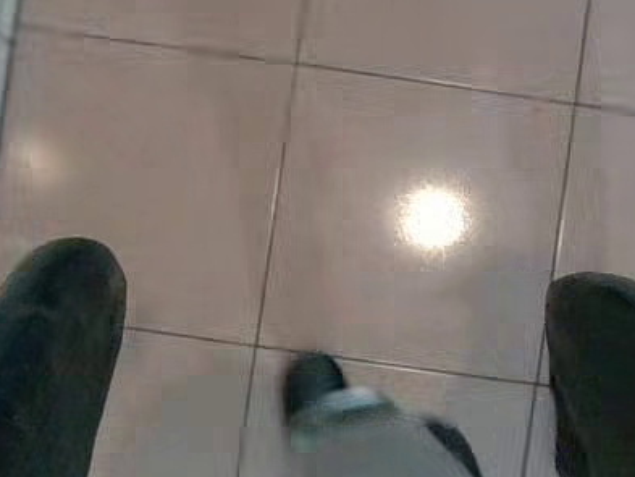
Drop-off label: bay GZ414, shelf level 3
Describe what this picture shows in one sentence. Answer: A glossy tiled floor seen from above, with a bright light reflected in it, a dark gripper finger at each side and what looks like a foot in a dark shoe at the bottom.
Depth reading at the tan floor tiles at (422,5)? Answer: ~65.5 cm
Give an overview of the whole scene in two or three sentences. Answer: The camera looks down at a shiny, pinkish-beige tiled floor with dark grout lines, and a bright light is reflected in one of the tiles. Two dark, rounded gripper fingers come in from the lower left and lower right. Between them, at the bottom edge, is a blurry dark shape like a shoe, with pale grey-green material next to it.
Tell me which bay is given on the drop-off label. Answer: GZ414
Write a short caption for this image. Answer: Gripper fingers above a shiny tiled floor
